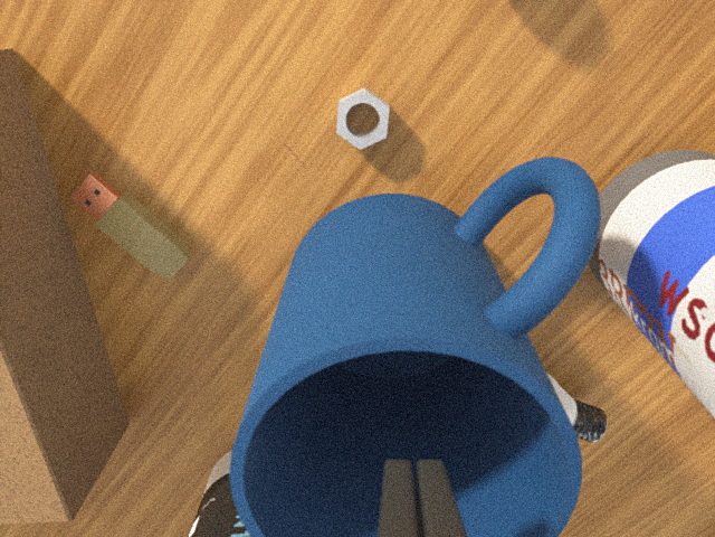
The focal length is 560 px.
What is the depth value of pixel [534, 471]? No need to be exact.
around 143mm
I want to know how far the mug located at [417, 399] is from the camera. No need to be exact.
around 209mm
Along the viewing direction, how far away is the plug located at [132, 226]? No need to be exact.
around 195mm
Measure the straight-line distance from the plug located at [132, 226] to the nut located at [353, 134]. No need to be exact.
around 83mm
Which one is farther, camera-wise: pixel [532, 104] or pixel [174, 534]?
pixel [174, 534]
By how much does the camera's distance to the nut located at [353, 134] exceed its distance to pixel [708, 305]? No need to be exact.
around 52mm
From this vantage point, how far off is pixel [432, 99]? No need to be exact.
around 183mm
